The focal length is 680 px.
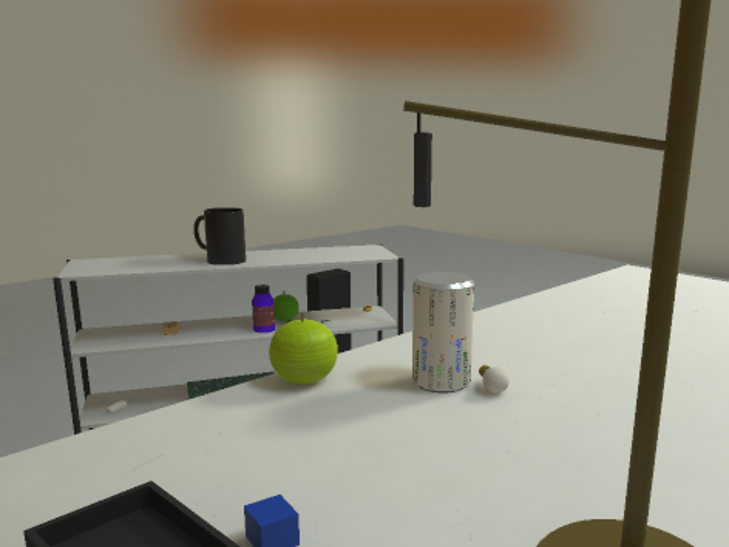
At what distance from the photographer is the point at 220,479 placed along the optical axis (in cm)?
56.5

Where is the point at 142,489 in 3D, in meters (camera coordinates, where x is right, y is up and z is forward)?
(-0.167, -0.163, 0.520)

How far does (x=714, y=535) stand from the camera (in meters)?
0.47

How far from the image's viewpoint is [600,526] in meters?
0.46

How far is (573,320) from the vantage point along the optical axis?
0.99 metres

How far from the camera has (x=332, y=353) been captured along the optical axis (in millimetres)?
749

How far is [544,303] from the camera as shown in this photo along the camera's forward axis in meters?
1.08

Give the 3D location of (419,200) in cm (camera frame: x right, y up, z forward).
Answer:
(3.1, 4.1, 38.2)

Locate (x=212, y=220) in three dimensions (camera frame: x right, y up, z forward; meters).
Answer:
(-0.300, 0.104, 1.384)

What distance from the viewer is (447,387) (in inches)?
28.64

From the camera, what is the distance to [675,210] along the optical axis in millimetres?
355

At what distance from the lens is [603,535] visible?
452 mm
